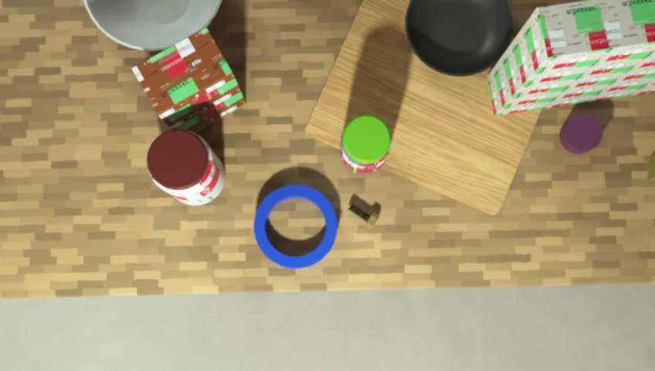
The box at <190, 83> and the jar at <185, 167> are 9.3 cm apart.
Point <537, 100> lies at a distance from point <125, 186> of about 52.7 cm.
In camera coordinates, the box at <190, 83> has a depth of 96.8 cm.
